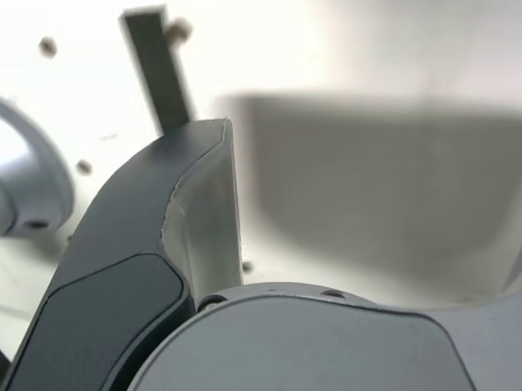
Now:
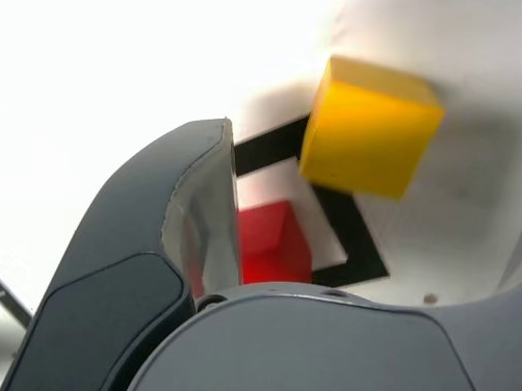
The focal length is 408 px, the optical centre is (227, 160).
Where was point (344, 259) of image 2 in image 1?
out of view
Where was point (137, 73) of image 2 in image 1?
out of view
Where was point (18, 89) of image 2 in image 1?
out of view
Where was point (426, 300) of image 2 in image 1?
out of view
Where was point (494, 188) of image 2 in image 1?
out of view
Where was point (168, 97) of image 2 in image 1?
out of view
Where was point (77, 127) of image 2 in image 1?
out of view
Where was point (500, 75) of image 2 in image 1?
out of view
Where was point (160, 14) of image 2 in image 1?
out of view
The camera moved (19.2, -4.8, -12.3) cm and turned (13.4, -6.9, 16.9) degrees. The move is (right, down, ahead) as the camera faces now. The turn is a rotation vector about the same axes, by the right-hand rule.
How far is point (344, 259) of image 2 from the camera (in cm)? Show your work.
Match in image 1: out of view, so can't triangulate
Estimated depth ~ 22.5 cm
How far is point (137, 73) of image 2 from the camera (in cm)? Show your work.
Match in image 1: out of view, so can't triangulate
Estimated depth ~ 19.9 cm
